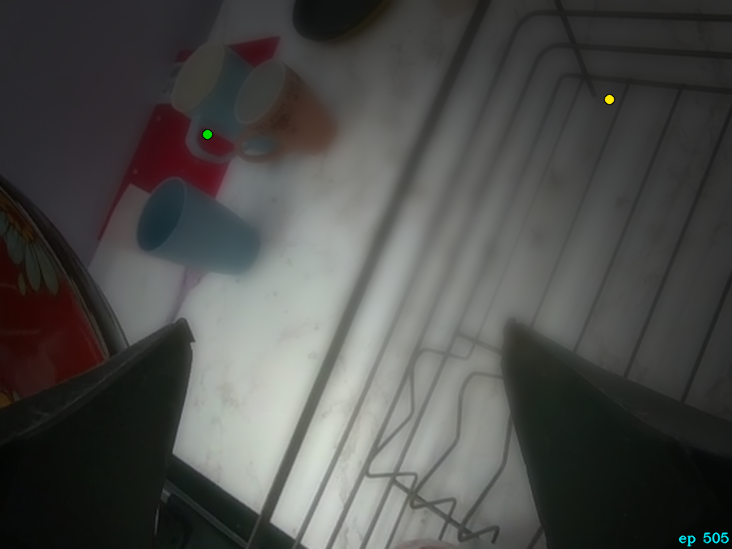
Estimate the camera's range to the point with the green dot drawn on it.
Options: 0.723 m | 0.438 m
0.723 m

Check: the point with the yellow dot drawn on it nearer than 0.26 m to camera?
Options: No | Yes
No

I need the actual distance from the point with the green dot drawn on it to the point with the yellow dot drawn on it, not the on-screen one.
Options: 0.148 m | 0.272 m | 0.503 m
0.503 m

